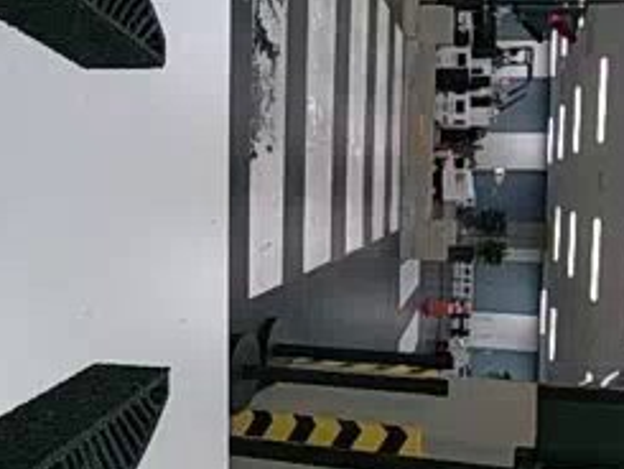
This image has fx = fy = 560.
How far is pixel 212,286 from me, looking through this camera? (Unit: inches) ~22.6 in
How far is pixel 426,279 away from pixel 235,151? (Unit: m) ~7.714 m
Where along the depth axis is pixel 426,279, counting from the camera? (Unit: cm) ~956.9 cm
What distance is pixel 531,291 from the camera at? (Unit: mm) ~11889 mm
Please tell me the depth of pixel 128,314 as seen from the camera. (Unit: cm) ~44.7 cm
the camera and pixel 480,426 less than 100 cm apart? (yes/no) No
